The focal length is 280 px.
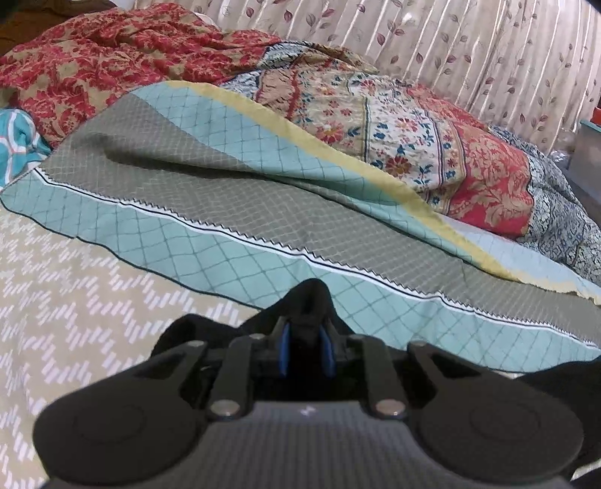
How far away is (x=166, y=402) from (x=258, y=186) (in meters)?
0.324

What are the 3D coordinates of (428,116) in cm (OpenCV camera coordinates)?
(21.8, -25.7, 42.6)

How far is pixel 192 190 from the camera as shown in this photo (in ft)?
1.084

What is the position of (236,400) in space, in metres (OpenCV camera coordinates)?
(-0.018, 0.035, 0.061)

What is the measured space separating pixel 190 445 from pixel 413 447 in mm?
45

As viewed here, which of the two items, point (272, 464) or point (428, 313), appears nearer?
point (272, 464)

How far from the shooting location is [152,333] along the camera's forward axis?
0.569 feet

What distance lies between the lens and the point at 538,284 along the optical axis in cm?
36.7

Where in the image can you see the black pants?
(308, 301)

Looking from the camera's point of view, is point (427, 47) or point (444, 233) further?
point (427, 47)

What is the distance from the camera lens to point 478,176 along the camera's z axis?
39.5 centimetres

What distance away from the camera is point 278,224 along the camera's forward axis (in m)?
0.309

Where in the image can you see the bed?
(68, 301)

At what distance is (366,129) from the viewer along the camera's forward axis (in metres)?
0.385

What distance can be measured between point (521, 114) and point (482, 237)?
982mm

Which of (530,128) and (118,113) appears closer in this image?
(118,113)

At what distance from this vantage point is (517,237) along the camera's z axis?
45.3 centimetres

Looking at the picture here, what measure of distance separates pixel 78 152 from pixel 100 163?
55mm

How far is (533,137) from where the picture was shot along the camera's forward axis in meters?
0.882
